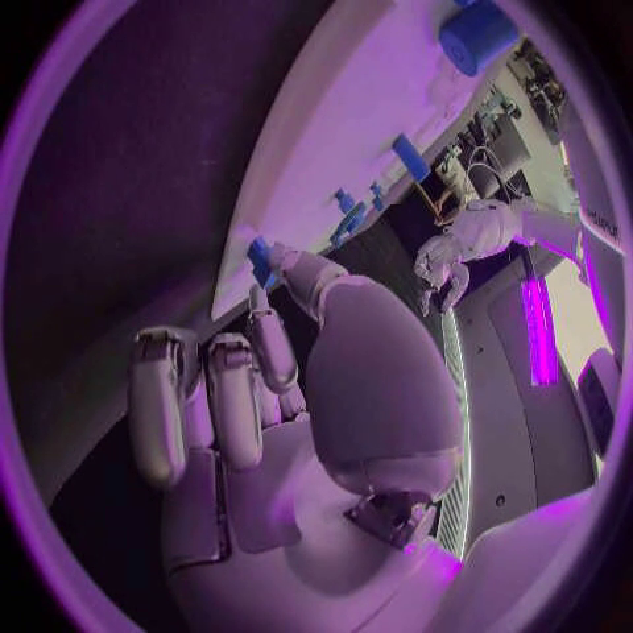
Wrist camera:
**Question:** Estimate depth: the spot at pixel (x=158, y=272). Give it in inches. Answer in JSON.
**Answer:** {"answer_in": 2.8}

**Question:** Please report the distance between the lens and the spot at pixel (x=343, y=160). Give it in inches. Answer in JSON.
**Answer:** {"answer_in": 3.6}

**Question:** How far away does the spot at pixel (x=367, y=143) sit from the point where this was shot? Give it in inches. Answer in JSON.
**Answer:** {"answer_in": 3.5}

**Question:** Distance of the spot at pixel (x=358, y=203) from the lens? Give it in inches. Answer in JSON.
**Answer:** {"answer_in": 9.9}

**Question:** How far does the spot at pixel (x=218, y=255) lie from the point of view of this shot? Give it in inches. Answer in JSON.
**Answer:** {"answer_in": 4.1}

